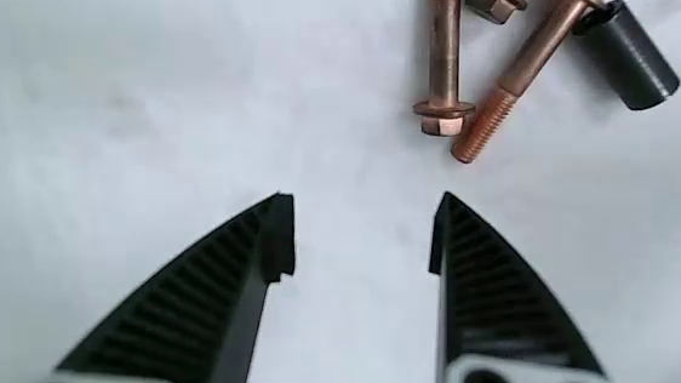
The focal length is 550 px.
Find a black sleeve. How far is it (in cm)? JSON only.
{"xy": [635, 62], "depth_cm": 17.7}
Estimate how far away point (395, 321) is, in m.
0.223
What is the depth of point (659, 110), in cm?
19.7
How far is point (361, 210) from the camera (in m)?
0.211
